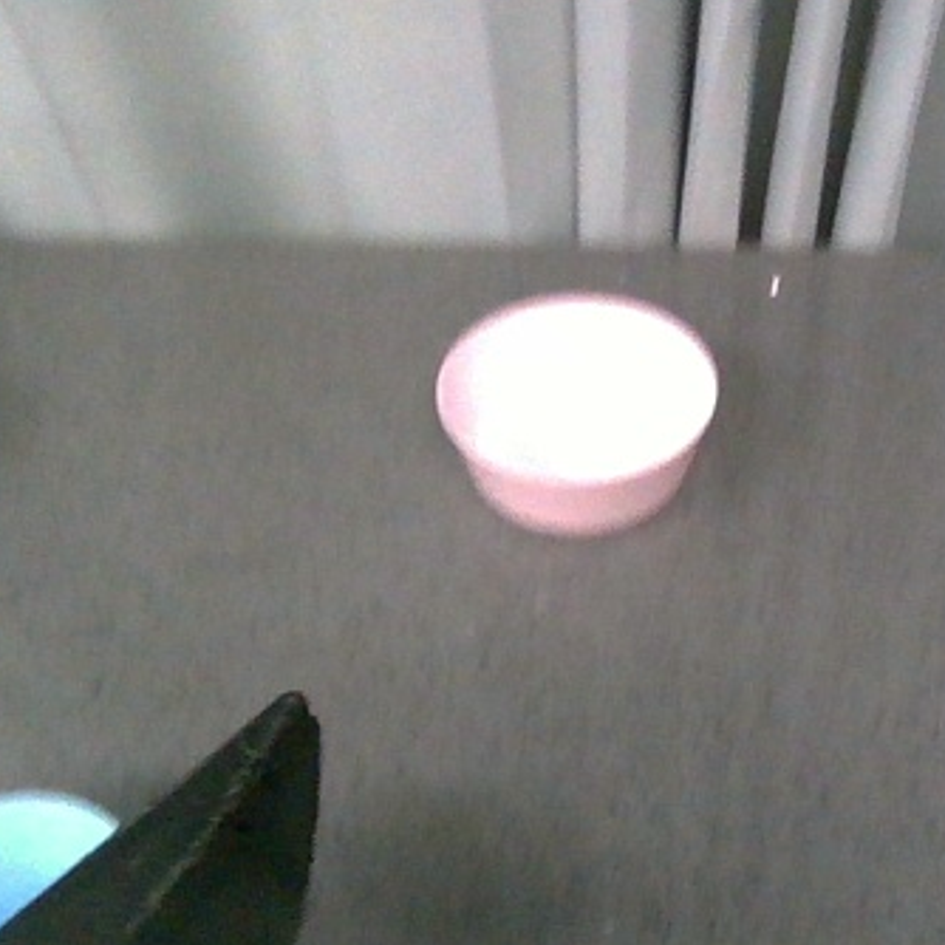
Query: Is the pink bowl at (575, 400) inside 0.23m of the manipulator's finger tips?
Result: Nope.
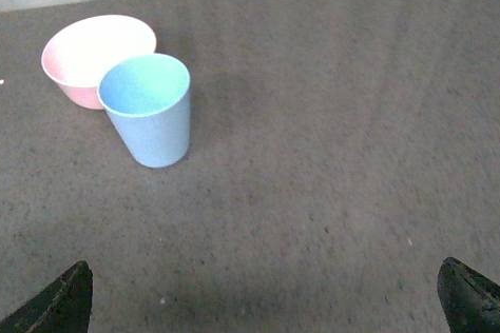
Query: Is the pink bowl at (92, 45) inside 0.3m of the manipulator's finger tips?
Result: Nope.
